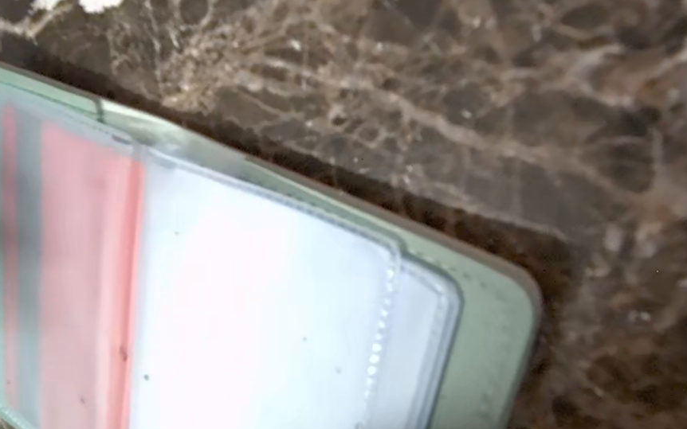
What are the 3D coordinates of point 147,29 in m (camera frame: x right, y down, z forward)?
(-0.043, -0.038, 0.117)

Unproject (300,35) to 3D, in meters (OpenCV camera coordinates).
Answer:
(-0.008, -0.030, 0.097)

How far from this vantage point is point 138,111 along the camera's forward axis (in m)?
0.117

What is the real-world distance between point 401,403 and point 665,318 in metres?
0.040

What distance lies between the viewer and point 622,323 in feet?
0.250

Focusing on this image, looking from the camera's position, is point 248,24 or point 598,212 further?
point 248,24

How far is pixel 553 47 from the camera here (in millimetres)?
75

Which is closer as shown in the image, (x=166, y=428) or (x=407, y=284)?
(x=407, y=284)

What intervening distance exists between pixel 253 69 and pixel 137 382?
0.073 metres

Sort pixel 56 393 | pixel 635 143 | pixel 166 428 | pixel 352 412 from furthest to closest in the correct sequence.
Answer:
pixel 56 393, pixel 166 428, pixel 352 412, pixel 635 143

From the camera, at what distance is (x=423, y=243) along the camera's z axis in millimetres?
83

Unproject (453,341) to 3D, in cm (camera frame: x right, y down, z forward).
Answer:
(1.7, 1.8, 8.2)

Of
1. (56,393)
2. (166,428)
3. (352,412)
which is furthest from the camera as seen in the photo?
(56,393)

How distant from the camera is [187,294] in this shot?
0.110 meters

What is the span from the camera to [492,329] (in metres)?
0.080

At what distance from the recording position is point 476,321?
8.1cm

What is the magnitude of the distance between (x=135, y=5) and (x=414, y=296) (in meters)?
0.086

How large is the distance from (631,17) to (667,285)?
33 millimetres

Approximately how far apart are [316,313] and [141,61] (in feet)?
0.222

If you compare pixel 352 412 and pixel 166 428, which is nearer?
pixel 352 412

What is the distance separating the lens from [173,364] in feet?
0.380

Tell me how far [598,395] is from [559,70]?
4.4cm

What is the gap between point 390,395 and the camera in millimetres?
89
